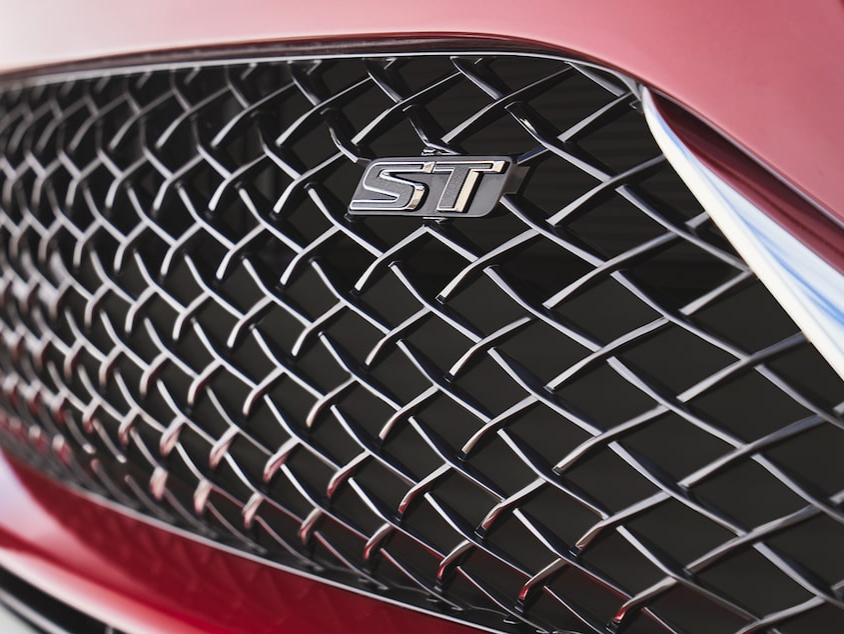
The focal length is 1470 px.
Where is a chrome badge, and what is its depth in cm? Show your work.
Pixel: (434, 187)
Edge pixels: (354, 193), (518, 179)
Span in pixels = sqrt((518 - 354)^2 + (193 - 179)^2) = 165 px
True span ≈ 8.0 cm
Depth = focal length * true span / span in pixels = 1470 * 8.0 / 165 = 71.3 cm
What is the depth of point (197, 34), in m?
0.72
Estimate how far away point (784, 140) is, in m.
0.69
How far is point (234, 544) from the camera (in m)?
0.74
